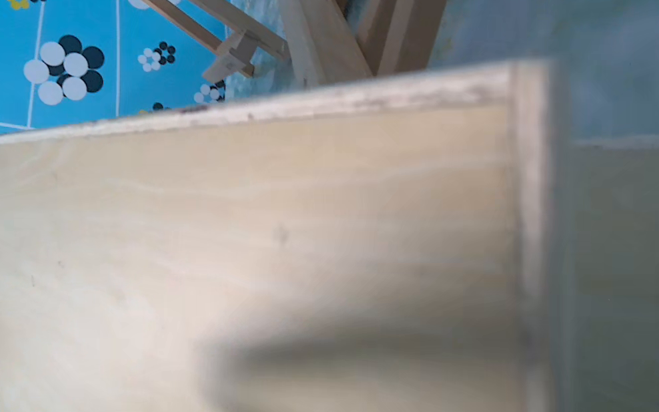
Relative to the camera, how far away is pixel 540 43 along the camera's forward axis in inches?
6.50

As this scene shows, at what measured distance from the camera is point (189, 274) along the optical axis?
0.094 metres

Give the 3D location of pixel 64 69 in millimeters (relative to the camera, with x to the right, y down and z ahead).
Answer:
(-445, -214, 712)

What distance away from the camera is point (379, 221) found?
6.2 cm

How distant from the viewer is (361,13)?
11.31 inches

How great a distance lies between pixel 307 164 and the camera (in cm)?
6.6

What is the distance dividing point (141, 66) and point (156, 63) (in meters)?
0.027

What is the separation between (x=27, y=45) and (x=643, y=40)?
2.711 feet

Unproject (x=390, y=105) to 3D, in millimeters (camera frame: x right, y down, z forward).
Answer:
(7, -12, 55)

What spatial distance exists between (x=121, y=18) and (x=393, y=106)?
824mm

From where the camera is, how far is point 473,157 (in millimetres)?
52

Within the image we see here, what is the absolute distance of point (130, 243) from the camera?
0.107 metres

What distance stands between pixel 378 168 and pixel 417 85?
11 mm

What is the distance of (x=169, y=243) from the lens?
0.096 meters

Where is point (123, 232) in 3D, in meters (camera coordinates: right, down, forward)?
(-0.051, 0.006, 0.108)

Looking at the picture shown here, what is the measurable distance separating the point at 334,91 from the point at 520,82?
23 mm

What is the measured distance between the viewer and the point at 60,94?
2.344 ft
